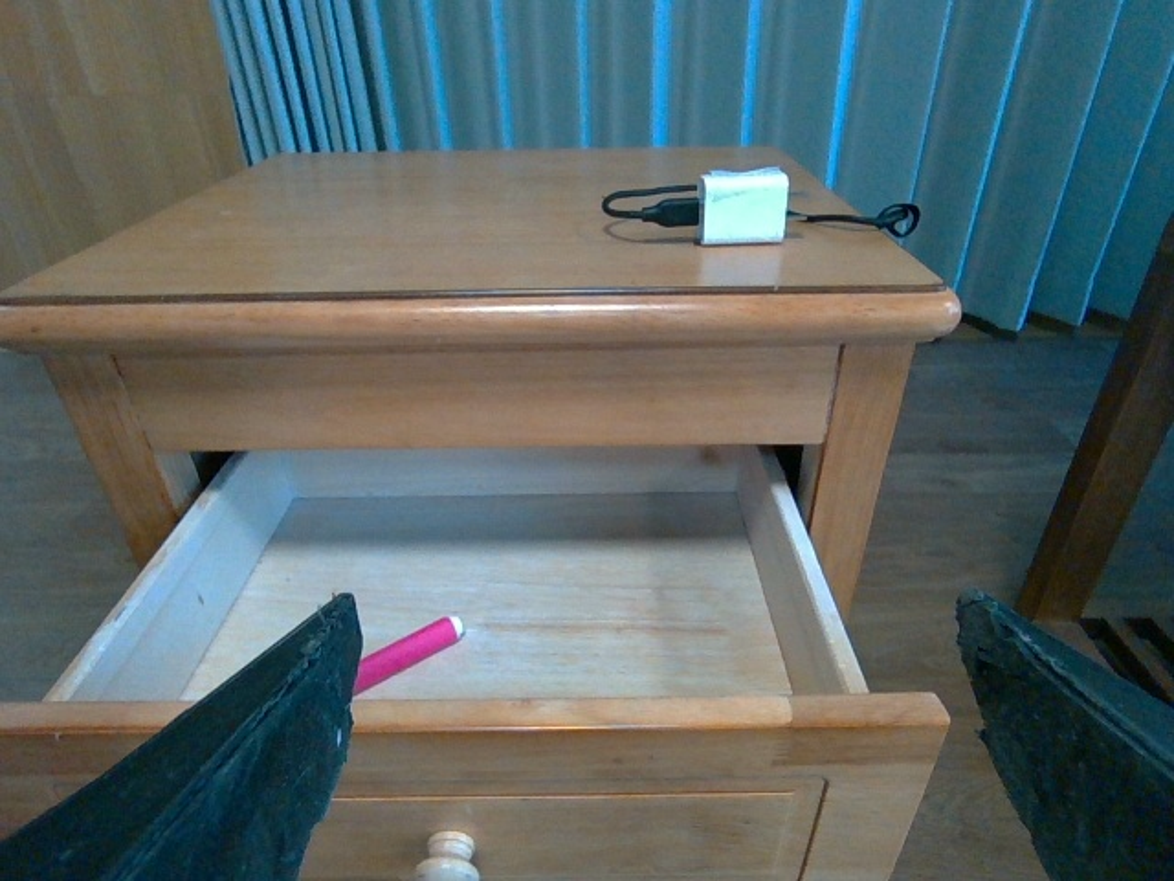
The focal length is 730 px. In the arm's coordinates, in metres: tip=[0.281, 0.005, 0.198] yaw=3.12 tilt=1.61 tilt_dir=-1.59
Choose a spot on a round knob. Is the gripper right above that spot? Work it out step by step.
Round knob: at (450, 848)
Spot straight below the gripper: (644, 861)
Error right in the picture ≈ -0.068 m
Error up in the picture ≈ 0.096 m
Picture right, in the arm's axes = (cos(yaw), sin(yaw)) = (cos(3.12), sin(3.12)) = (-1.000, 0.022)
Picture up, in the arm's axes = (-sin(yaw), cos(yaw)) = (-0.022, -1.000)
Move = error right × picture right + error up × picture up = -0.068 × (-1.000, 0.022) + 0.096 × (-0.022, -1.000) = (0.066, -0.097) m
Goal = tip + move = (0.281, 0.005) + (0.066, -0.097) = (0.347, -0.092) m
Length of the move = √(0.066² + (-0.097)²) = 0.117 m
Lined up (within 0.02 m)? 0.117 ≥ 0.02, so no
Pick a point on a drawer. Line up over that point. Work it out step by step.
Drawer: at (650, 707)
Spot straight below the gripper: (644, 861)
Error right in the picture ≈ 0.009 m
Error up in the picture ≈ 0.105 m
Picture right, in the arm's axes = (cos(yaw), sin(yaw)) = (cos(3.12), sin(3.12)) = (-1.000, 0.022)
Picture up, in the arm's axes = (-sin(yaw), cos(yaw)) = (-0.022, -1.000)
Move = error right × picture right + error up × picture up = 0.009 × (-1.000, 0.022) + 0.105 × (-0.022, -1.000) = (-0.011, -0.105) m
Goal = tip + move = (0.281, 0.005) + (-0.011, -0.105) = (0.270, -0.100) m
Length of the move = √((-0.011)² + (-0.105)²) = 0.106 m
Already lined up (within 0.02 m)? 0.106 ≥ 0.02, so no
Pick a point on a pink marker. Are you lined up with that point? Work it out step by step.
Pink marker: at (406, 652)
Spot straight below the gripper: (644, 861)
Error right in the picture ≈ -0.117 m
Error up in the picture ≈ 0.224 m
Picture right, in the arm's axes = (cos(yaw), sin(yaw)) = (cos(3.12), sin(3.12)) = (-1.000, 0.022)
Picture up, in the arm's axes = (-sin(yaw), cos(yaw)) = (-0.022, -1.000)
Move = error right × picture right + error up × picture up = -0.117 × (-1.000, 0.022) + 0.224 × (-0.022, -1.000) = (0.112, -0.227) m
Goal = tip + move = (0.281, 0.005) + (0.112, -0.227) = (0.393, -0.222) m
Length of the move = √(0.112² + (-0.227)²) = 0.253 m
Lined up (within 0.02 m)? 0.253 ≥ 0.02, so no
